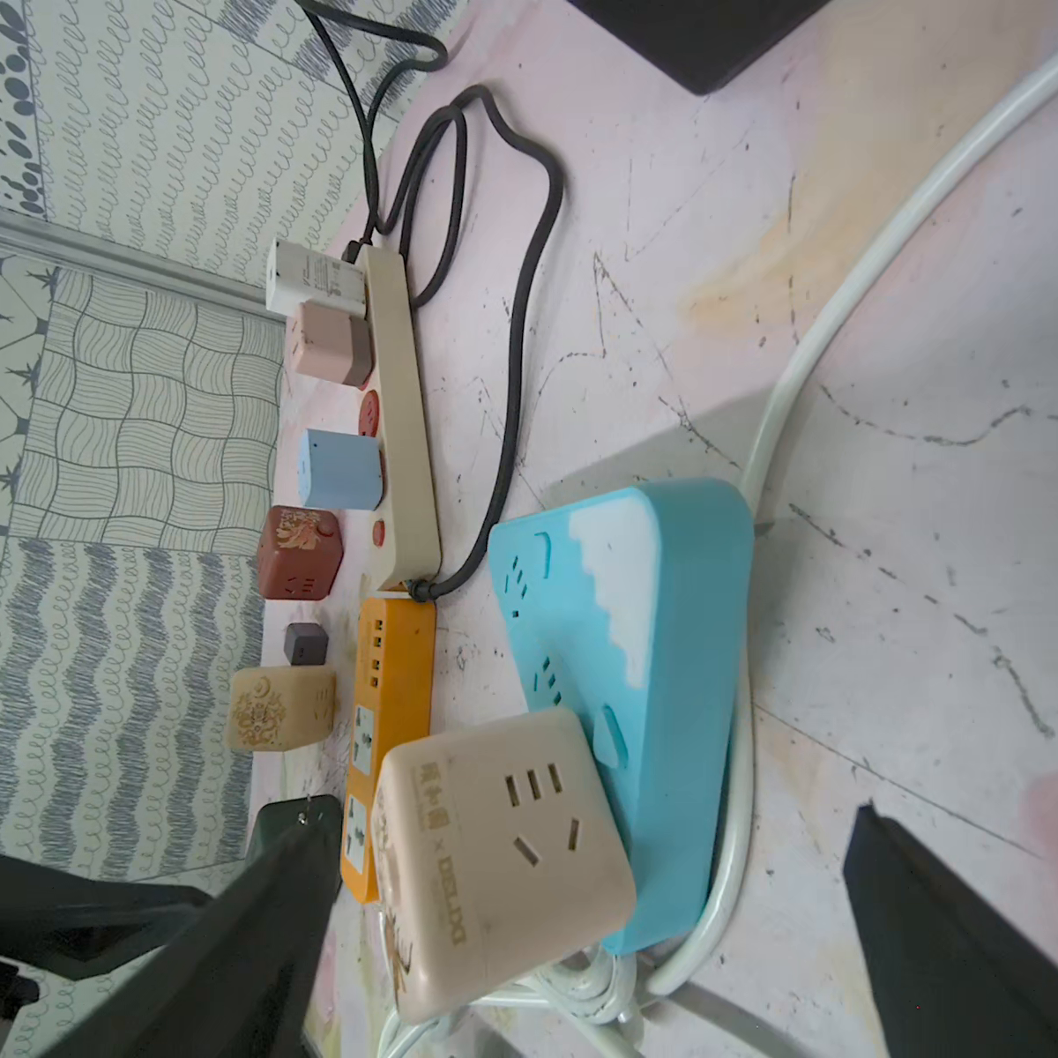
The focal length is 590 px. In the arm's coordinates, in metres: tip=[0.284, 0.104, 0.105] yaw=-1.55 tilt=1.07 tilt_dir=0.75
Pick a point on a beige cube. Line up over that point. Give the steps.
Beige cube: at (287, 696)
Spot straight below the gripper: (870, 792)
Offset right in the picture ~ -0.428 m
Offset up in the picture ~ 0.013 m
Picture right, in the arm's axes = (cos(yaw), sin(yaw)) = (cos(-1.55), sin(-1.55)) = (0.021, -1.000)
Picture up, in the arm's axes = (-sin(yaw), cos(yaw)) = (1.000, 0.021)
Move = offset right * picture right + offset up * picture up = -0.428 * (0.021, -1.000) + 0.013 * (1.000, 0.021) = (0.004, 0.428) m
New position = tip + move = (0.284, 0.104) + (0.004, 0.428) = (0.288, 0.532) m
Distance to move = sqrt(0.004**2 + 0.428**2) = 0.428 m
Lined up before the move (within 0.02 m)? 0.428 >= 0.02, so no
